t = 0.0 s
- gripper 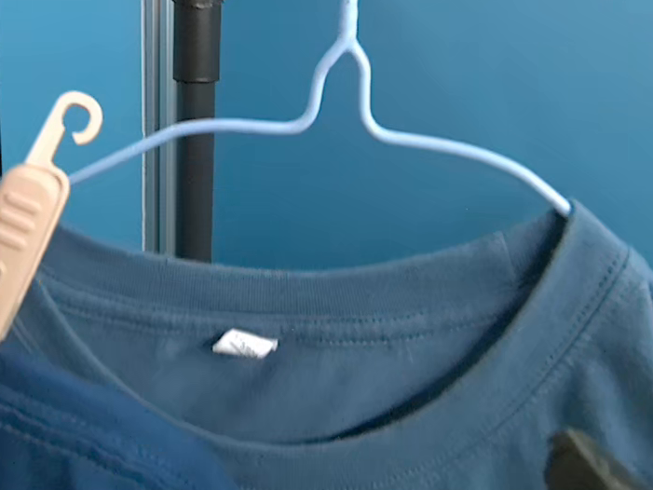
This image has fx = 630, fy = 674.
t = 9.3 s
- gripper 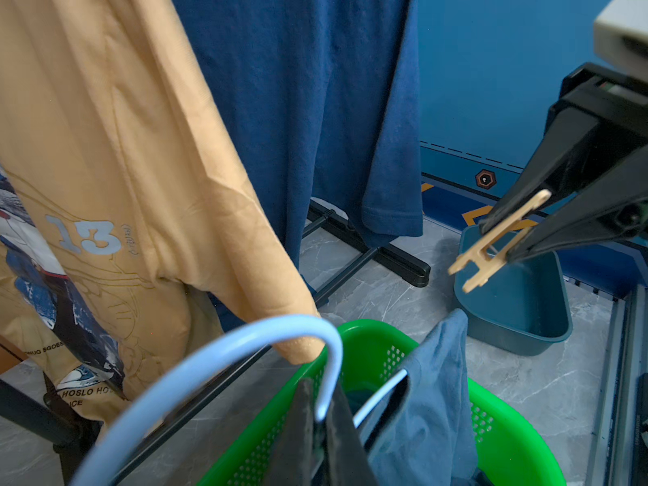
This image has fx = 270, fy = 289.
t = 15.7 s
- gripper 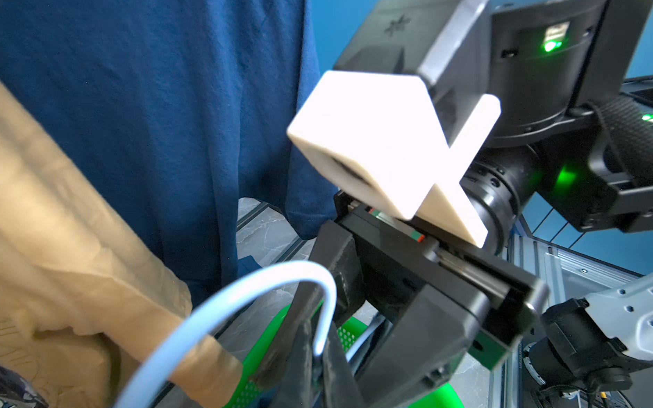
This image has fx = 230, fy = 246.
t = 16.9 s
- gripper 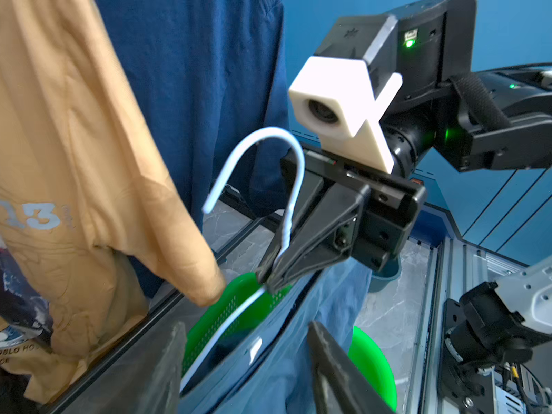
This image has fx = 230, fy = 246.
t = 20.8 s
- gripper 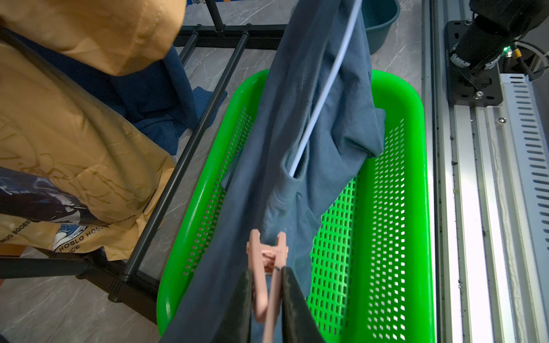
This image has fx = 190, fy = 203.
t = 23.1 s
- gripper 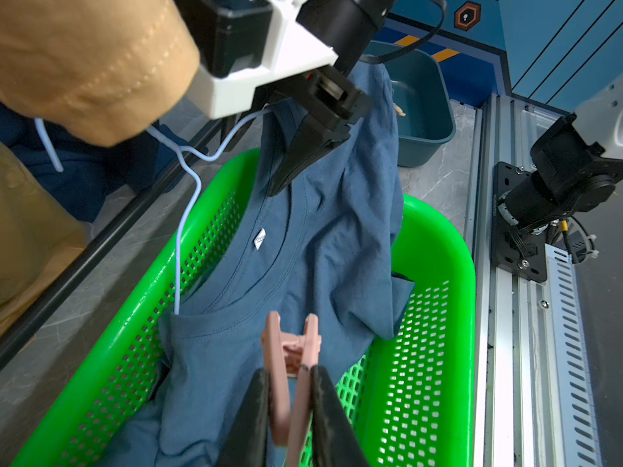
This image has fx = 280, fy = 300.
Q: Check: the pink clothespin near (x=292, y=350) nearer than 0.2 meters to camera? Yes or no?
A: yes
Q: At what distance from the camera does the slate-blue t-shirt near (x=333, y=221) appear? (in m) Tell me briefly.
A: I'd say 0.296 meters.
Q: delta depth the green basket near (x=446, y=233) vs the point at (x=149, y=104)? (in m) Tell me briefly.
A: Depth difference is 0.210 meters.
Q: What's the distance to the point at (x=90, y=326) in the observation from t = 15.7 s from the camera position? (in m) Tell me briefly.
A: I'd estimate 0.137 meters.
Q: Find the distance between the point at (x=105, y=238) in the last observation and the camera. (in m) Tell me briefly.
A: It's about 0.293 meters away.
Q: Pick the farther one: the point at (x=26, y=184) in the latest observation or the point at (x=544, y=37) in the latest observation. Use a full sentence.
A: The point at (x=544, y=37) in the latest observation is more distant.
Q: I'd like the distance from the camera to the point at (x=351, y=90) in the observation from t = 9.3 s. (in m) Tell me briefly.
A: I'd say 0.236 meters.
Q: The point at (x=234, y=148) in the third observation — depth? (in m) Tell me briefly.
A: The depth is 0.223 meters.
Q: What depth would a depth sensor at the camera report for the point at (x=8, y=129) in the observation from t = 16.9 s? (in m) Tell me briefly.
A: Close to 0.142 meters.
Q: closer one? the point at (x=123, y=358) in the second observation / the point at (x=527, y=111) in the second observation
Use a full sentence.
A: Pretty sure it's the point at (x=123, y=358) in the second observation.
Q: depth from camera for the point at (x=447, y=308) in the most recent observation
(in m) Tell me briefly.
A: 0.265 meters, roughly.
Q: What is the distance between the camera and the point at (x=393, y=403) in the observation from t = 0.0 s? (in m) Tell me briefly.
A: 0.218 meters from the camera.
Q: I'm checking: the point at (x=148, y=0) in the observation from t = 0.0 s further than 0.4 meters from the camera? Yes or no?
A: yes
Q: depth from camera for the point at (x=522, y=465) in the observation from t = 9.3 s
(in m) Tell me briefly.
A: Roughly 0.284 meters.
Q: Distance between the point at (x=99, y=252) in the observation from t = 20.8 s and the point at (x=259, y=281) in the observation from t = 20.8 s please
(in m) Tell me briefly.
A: Straight line: 0.396 meters.
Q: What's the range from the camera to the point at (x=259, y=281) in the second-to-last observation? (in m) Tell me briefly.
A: It's 0.084 meters away.
